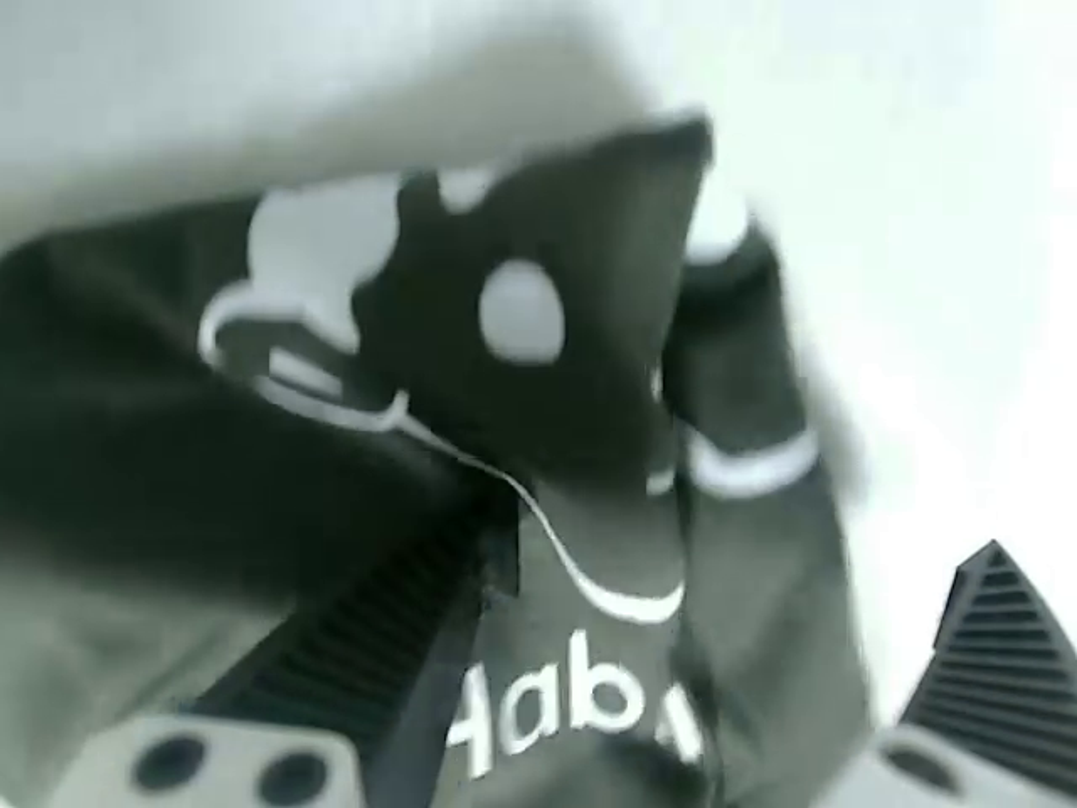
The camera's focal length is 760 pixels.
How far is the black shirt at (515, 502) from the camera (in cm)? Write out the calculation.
Physical span ~ 11.0 cm
Edges: (88, 573), (817, 452)
Apparent span = sqrt((817 - 88)**2 + (573 - 452)**2) = 739 px
Depth = focal length * physical span / apparent span = 760 * 11.0 / 739 = 11.3 cm
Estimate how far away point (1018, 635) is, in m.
0.094
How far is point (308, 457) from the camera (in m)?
0.113
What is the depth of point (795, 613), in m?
0.119
